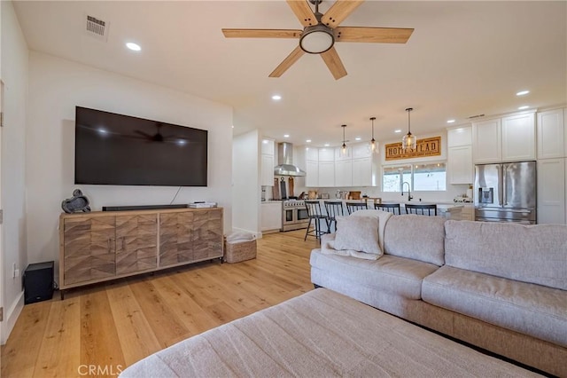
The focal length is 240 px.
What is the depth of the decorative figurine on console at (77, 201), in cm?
271.2
